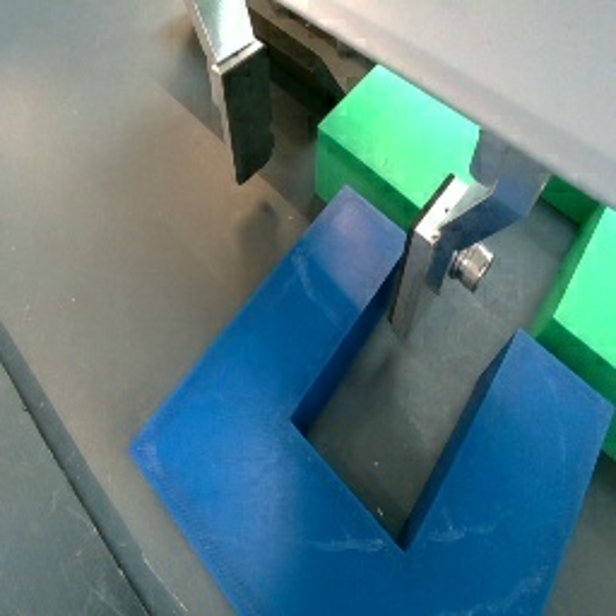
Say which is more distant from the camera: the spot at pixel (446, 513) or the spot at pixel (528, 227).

the spot at pixel (528, 227)

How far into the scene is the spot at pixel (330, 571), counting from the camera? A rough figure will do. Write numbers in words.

nine centimetres

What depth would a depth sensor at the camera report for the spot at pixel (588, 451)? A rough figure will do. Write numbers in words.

ten centimetres

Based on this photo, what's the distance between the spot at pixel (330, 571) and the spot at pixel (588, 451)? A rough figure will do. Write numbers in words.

eight centimetres

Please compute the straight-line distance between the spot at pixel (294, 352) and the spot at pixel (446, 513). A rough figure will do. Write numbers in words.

five centimetres

